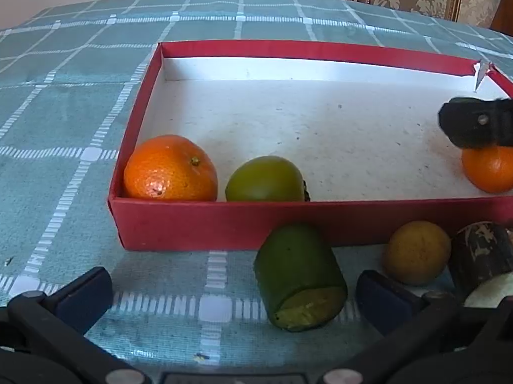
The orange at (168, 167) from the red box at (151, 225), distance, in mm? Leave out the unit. 25
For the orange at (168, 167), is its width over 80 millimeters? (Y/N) N
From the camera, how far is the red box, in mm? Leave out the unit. 152
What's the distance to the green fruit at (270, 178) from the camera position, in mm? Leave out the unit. 158
